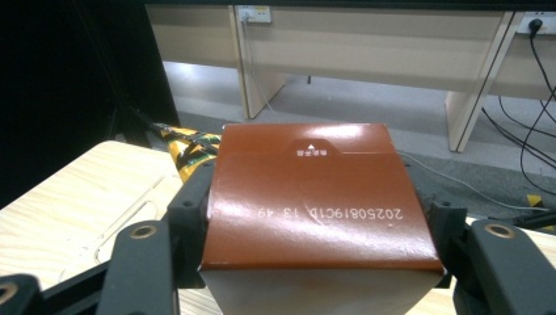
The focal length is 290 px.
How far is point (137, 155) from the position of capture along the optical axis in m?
0.522

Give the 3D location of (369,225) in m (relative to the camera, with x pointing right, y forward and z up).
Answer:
(0.022, 0.070, -0.016)

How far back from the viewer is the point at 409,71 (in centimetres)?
135.8

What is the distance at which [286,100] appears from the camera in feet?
6.694

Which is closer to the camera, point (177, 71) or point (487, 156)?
point (487, 156)

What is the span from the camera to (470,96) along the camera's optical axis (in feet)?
4.328

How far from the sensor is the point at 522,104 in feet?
5.929

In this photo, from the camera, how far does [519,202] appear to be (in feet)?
4.024

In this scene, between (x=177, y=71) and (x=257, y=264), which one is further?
(x=177, y=71)

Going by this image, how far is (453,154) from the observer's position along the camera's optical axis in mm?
1492

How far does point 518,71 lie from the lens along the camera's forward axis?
1177 mm

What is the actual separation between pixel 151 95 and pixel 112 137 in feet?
0.902

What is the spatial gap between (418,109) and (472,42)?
70.0cm

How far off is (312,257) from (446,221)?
38mm

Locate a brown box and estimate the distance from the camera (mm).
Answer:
(314, 197), 76 mm

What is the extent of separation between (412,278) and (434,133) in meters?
1.813

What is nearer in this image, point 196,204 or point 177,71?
point 196,204

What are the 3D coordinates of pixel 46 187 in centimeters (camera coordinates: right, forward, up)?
(-38.1, 46.6, -4.8)
